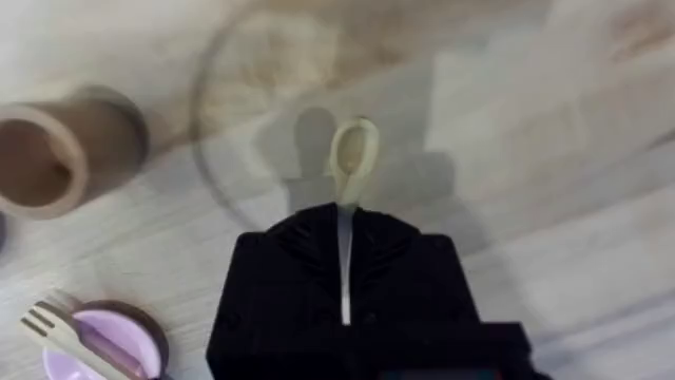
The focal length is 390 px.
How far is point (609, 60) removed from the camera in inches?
9.35

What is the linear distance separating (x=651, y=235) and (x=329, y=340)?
0.277m

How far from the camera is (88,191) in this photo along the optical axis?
7.64 inches

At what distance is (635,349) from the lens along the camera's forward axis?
29.2 cm

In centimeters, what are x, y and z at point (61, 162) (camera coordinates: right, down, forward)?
(-17.0, -1.4, 23.3)

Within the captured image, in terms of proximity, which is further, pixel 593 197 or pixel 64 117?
pixel 593 197

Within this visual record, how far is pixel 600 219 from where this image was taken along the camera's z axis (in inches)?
10.43

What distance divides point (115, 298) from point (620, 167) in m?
0.355

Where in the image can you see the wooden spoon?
[353, 153]

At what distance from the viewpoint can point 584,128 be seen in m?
0.248

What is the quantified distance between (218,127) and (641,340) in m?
0.343

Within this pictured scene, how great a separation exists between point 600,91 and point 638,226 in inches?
3.98

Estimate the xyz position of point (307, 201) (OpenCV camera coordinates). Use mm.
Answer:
(-23, 11, 254)

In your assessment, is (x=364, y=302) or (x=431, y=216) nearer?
(x=364, y=302)

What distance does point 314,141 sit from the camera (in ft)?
0.801

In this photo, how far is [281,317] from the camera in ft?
0.372

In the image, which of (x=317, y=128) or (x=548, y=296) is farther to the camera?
(x=548, y=296)

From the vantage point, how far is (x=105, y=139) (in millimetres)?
204
